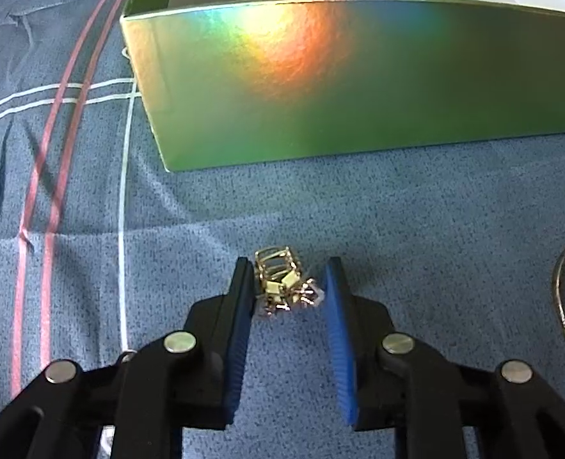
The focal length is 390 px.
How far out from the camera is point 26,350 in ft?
0.380

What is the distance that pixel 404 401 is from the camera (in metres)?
0.069

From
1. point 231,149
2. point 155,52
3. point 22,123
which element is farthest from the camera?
point 22,123

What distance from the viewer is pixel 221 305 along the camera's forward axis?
0.327ft

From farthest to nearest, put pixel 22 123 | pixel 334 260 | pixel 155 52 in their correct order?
pixel 22 123 → pixel 334 260 → pixel 155 52

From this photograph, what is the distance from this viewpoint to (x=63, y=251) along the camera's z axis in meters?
0.137

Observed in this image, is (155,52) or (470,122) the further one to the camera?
(470,122)

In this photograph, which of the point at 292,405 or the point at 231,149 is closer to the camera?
the point at 292,405

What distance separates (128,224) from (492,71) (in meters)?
0.154

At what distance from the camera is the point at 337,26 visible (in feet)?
0.346

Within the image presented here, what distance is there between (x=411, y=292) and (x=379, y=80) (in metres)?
0.075

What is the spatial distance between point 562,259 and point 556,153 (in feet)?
0.208

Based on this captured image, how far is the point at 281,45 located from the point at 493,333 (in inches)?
4.73

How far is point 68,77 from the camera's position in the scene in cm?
19.3

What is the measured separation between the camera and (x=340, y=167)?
159 mm

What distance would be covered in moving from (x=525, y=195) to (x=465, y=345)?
0.251ft

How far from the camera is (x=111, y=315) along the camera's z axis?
0.416ft

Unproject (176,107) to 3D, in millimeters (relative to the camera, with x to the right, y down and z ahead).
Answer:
(-37, -41, 126)

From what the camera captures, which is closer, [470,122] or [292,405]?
[292,405]

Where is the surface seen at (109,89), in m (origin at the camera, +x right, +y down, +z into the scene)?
(-0.094, -0.072, 0.187)

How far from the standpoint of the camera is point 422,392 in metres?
0.067

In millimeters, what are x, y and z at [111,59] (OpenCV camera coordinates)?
(-103, -97, 201)

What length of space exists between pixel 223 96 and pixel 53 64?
0.516 ft
